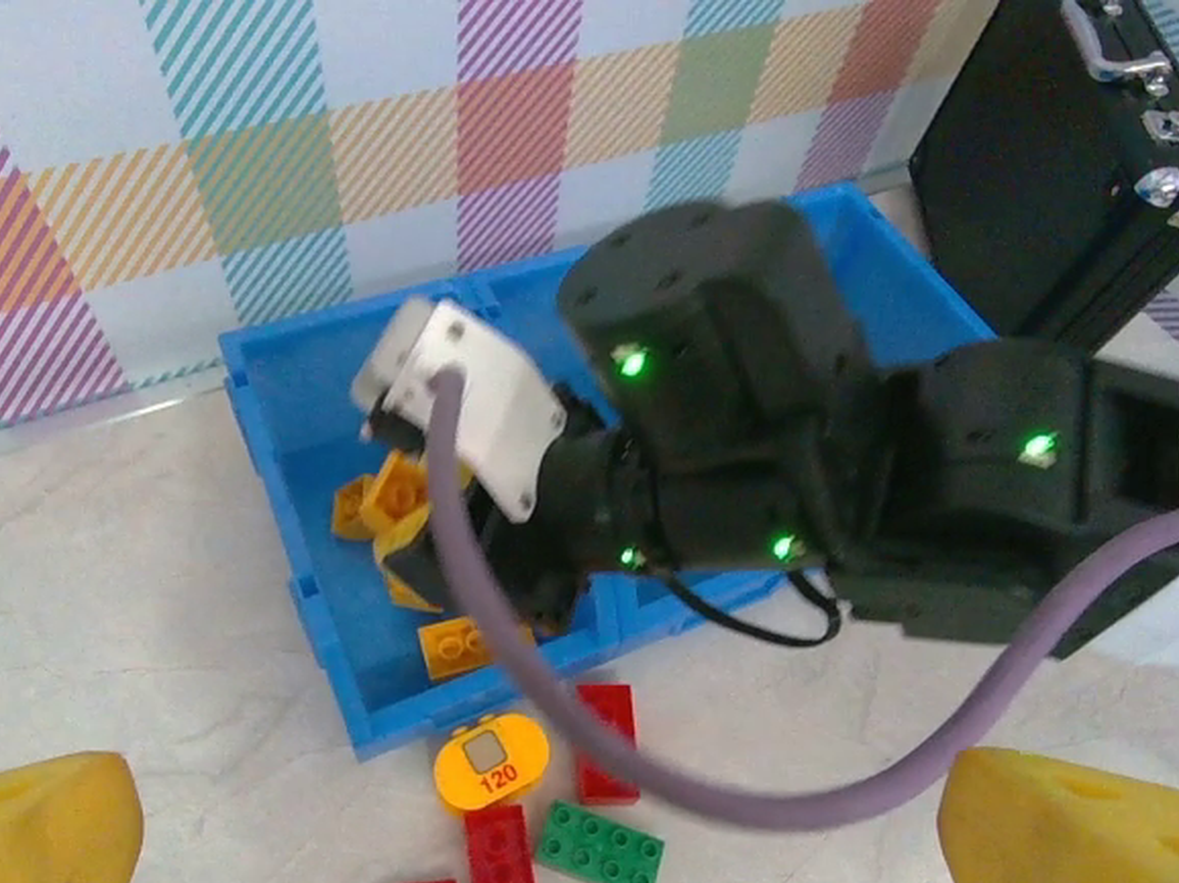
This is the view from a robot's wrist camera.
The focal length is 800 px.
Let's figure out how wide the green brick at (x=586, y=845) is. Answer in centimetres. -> 3.1 centimetres
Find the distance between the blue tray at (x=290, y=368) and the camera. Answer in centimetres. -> 49.0 centimetres
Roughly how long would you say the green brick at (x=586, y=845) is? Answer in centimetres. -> 6.4 centimetres
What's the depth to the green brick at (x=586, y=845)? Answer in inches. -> 16.5 inches
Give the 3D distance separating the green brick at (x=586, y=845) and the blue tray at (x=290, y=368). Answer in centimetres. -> 32.3 centimetres
